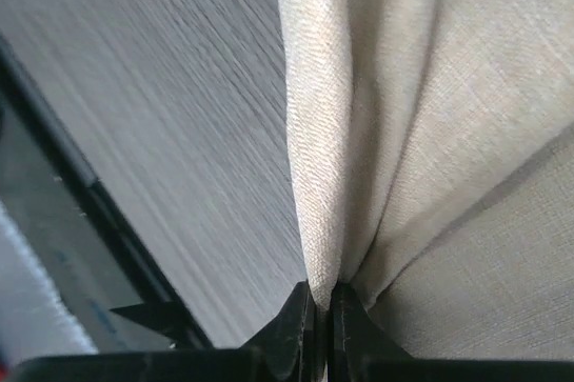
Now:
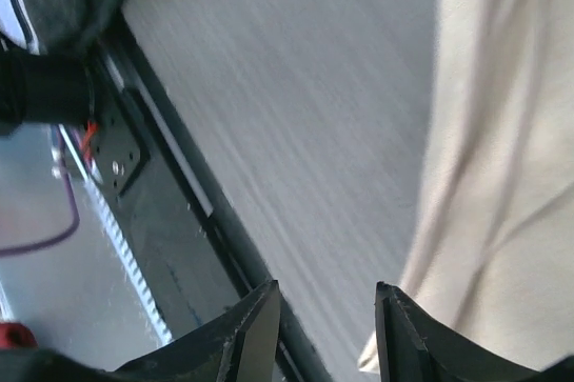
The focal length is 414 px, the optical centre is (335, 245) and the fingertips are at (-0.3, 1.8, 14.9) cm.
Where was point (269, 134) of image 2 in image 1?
[113, 75]
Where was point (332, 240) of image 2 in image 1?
[212, 225]
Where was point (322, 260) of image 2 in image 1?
[207, 251]
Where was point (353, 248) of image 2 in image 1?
[238, 239]
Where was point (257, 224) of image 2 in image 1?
[131, 203]
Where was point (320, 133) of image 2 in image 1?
[170, 71]
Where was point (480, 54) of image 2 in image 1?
out of view
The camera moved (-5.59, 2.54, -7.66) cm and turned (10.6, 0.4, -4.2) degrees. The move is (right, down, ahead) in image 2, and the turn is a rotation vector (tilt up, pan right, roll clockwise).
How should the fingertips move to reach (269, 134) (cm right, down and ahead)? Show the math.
Same point in image 1: (113, 75)
Lens distortion: small
Corrected for the turn = (113, 75) rotated by (-10.6, -0.4, 4.2) degrees = (132, 144)
Parallax in x = 132 − 269 = -137 px
Pixels from centre = 132 − 335 = -203 px
Depth = (focal length × move right − pixels from centre × move ahead) / parallax = (414 × (-5.59) − (-203) × (-7.66)) / (-137) = (-2314.26 − 1554.98) / (-137) = -3869.24 / (-137) = 28.2 cm
Right of the camera = (x − centre x) × depth / focal length = (269 − 335) × 28.2 / 414 = -4.5 cm
Down from the camera = (y − centre y) × depth / focal length = (134 − 245) × 28.2 / 414 = -7.6 cm
From the fingertips = (right, down, depth) − fingertips = (-4.5, -7.6, 28.2) − (-0.3, 1.8, 14.9) = (-4.2, -9.4, 13.3) cm
If I closed now, would that point be between the fingertips? no
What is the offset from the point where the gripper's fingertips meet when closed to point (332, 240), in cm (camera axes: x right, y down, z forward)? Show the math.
Same point in image 1: (212, 225)
Lens distortion: small
Corrected for the turn = (212, 225) rotated by (-10.6, -0.4, 4.2) degrees = (207, 293)
Parallax in x = 207 − 332 = -125 px
Pixels from centre = 207 − 335 = -128 px
Depth = (focal length × move right − pixels from centre × move ahead) / parallax = (414 × (-5.59) − (-128) × (-7.66)) / (-125) = (-2314.26 − 980.48) / (-125) = -3294.74 / (-125) = 26.4 cm
Right of the camera = (x − centre x) × depth / focal length = (332 − 335) × 26.4 / 414 = -0.2 cm
Down from the camera = (y − centre y) × depth / focal length = (240 − 245) × 26.4 / 414 = -0.3 cm
From the fingertips = (right, down, depth) − fingertips = (-0.2, -0.3, 26.4) − (-0.3, 1.8, 14.9) = (0.1, -2.1, 11.5) cm
If I closed now, would that point be between the fingertips? no
